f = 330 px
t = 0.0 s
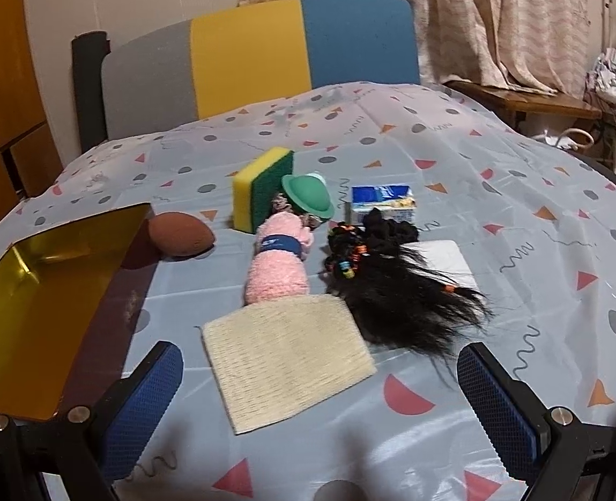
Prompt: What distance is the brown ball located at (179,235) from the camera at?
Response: 33.1 centimeters

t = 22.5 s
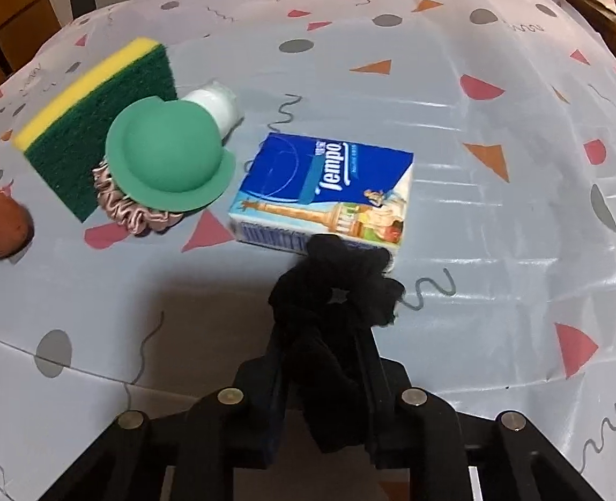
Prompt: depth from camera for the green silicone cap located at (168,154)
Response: 15.1 centimeters

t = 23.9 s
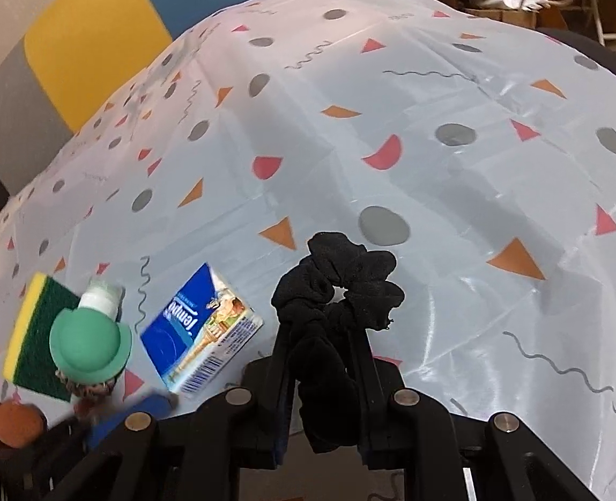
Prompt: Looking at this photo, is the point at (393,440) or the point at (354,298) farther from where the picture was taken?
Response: the point at (354,298)

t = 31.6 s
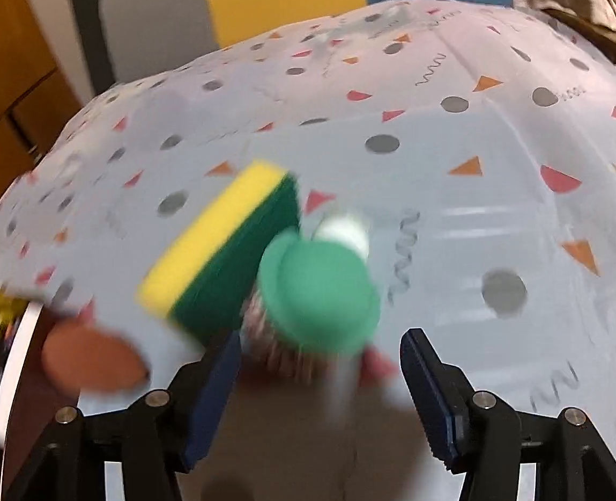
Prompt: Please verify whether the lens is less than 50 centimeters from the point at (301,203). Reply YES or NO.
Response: YES

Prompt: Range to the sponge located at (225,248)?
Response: 15.4 centimeters

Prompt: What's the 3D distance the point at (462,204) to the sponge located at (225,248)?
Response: 17.0 centimeters

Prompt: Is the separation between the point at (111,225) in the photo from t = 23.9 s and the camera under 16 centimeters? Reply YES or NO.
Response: NO

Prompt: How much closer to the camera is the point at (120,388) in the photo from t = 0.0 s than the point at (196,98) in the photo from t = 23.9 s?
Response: 30.6 centimeters

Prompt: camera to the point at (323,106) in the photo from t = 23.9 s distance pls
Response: 26.8 centimeters

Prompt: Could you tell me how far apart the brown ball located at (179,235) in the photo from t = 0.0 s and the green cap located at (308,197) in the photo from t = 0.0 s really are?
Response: 15.0 centimeters

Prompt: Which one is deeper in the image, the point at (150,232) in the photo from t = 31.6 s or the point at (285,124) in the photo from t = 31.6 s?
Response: the point at (285,124) in the photo from t = 31.6 s

